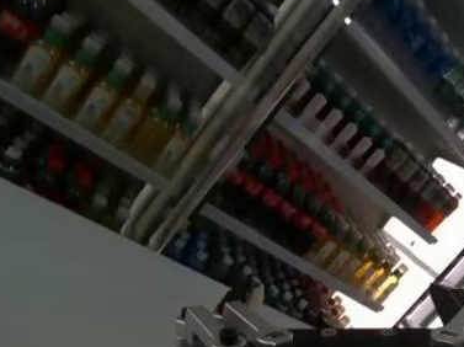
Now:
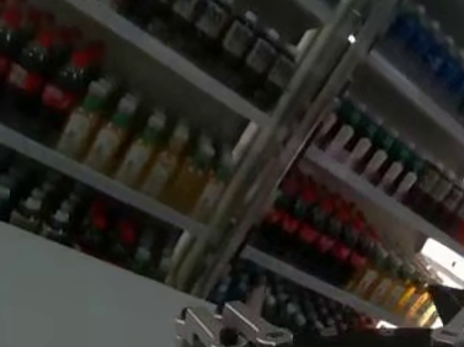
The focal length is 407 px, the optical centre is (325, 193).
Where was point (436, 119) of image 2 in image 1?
[410, 99]
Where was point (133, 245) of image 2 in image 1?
[90, 191]
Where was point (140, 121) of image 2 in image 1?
[106, 63]
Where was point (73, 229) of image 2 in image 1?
[25, 167]
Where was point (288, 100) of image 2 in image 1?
[264, 62]
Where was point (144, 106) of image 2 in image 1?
[111, 48]
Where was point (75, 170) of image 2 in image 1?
[31, 107]
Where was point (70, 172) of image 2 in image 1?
[26, 109]
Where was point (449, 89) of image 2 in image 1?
[427, 70]
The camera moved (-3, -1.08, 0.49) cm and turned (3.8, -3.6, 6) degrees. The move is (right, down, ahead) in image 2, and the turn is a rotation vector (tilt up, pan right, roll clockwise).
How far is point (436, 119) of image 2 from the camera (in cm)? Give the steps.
In image 1: (410, 99)
Lens distortion: small
With the camera's turn undone = (410, 99) rotated by (-3.8, 3.6, -6) degrees = (427, 116)
Shift in x = 427 − 436 = -9 px, too small to triangulate
Depth ≈ 133.4 cm
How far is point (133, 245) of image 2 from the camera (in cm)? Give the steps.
In image 1: (90, 191)
Lens distortion: small
With the camera's turn undone = (90, 191) rotated by (-3.8, 3.6, -6) degrees = (125, 240)
Shift in x = 125 − 133 = -8 px, too small to triangulate
Depth ≈ 113.2 cm
